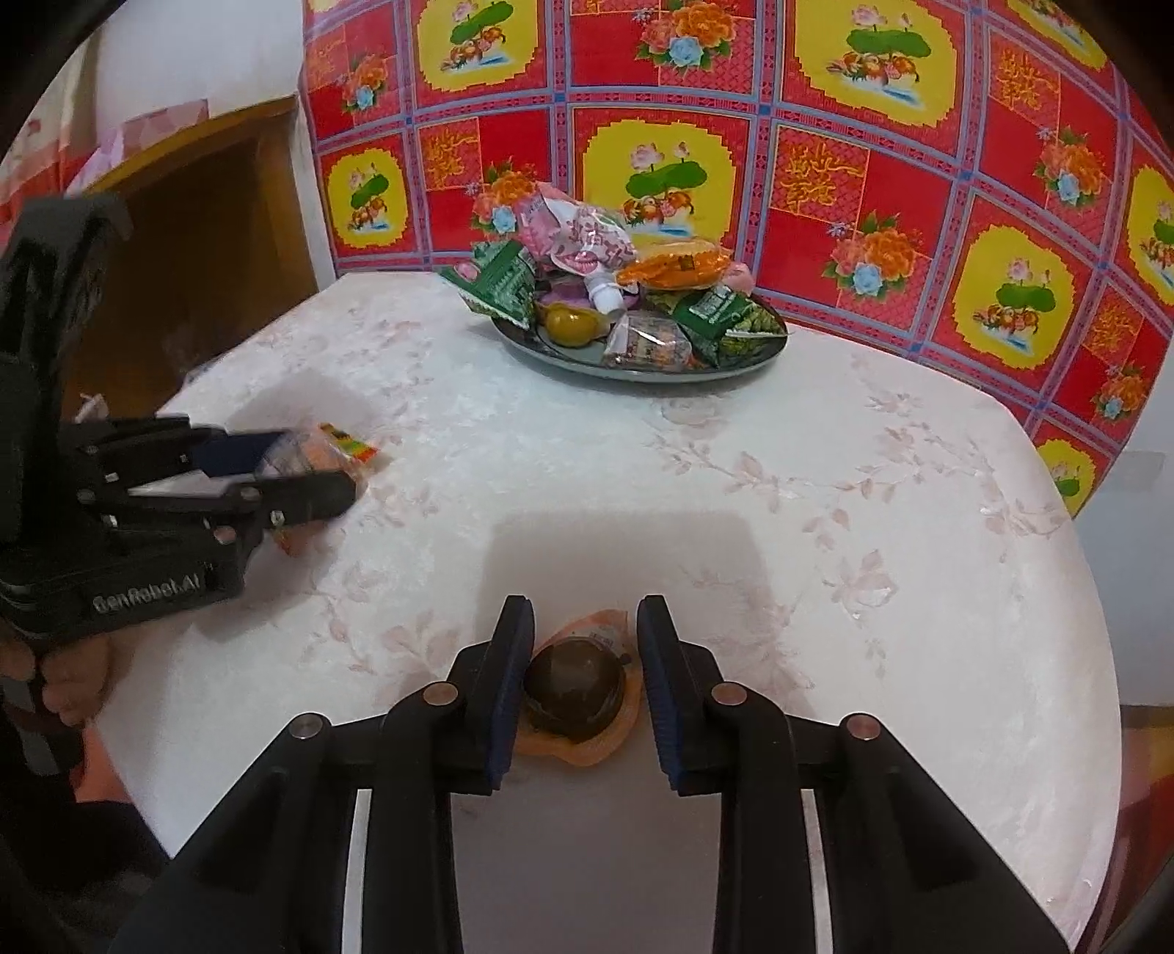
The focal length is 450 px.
[request] will need to grip the packet at 650,343, how wide is it
[reply] Probably around 1.6 in.
[request] Along the viewing direction, how far away is the plate?
[reply] The depth is 8.9 in.
